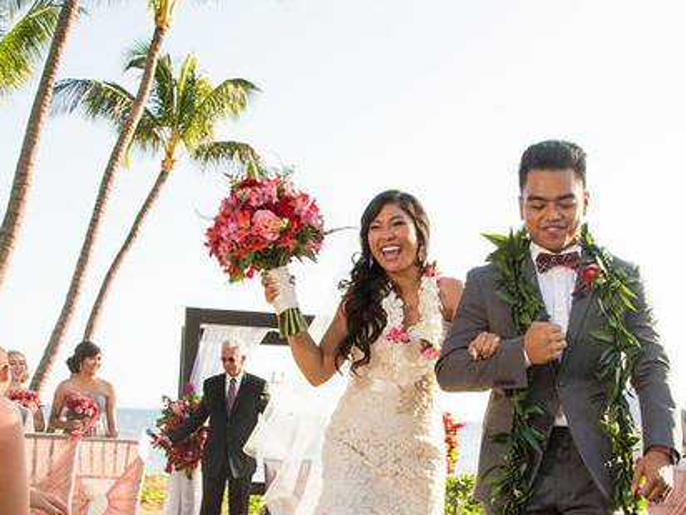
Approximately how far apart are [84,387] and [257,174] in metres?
6.79

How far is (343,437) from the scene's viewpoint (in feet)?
16.9

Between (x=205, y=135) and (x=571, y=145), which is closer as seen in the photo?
(x=571, y=145)

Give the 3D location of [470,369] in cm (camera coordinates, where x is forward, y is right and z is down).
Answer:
(428, 50, 43)

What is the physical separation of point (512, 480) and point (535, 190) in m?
1.16

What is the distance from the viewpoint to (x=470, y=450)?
60.4m

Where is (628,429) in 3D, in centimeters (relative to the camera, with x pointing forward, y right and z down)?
(433, 113, 68)

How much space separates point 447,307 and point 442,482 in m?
0.84

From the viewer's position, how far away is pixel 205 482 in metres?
11.8

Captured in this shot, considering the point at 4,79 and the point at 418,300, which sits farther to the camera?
the point at 4,79

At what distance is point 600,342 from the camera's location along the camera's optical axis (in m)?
4.31

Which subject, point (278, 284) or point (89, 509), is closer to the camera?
point (278, 284)

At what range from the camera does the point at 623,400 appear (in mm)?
4346

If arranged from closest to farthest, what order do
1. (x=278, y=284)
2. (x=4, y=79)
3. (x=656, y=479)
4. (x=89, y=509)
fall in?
(x=656, y=479), (x=278, y=284), (x=89, y=509), (x=4, y=79)

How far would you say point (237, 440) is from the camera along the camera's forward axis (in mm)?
11842

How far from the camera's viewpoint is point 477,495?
176 inches

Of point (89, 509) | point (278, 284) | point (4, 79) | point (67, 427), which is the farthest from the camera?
point (4, 79)

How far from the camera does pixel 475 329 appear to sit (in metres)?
4.55

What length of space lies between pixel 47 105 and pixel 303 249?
11.7 metres

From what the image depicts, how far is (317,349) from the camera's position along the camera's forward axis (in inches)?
206

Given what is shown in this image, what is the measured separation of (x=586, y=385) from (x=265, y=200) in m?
1.65

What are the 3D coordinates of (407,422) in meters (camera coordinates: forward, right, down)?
(5.13, 0.30, 0.77)

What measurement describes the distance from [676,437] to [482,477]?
776 millimetres
